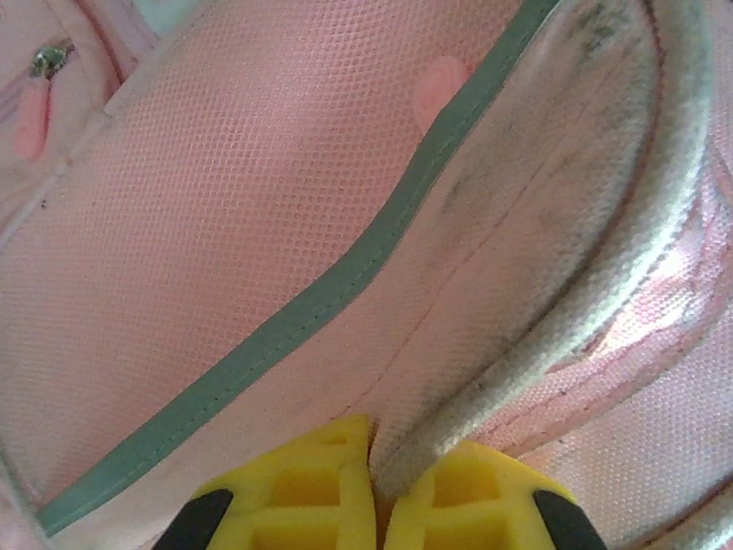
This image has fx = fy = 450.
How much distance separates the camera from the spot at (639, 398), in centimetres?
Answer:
7.8 centimetres.
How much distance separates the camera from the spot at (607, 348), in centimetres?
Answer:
7.8 centimetres.
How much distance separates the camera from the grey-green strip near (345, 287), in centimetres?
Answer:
10.0 centimetres.
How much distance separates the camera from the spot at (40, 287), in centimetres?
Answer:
12.6 centimetres.
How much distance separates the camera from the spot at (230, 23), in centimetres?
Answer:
10.8 centimetres.
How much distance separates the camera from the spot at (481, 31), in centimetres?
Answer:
9.2 centimetres.
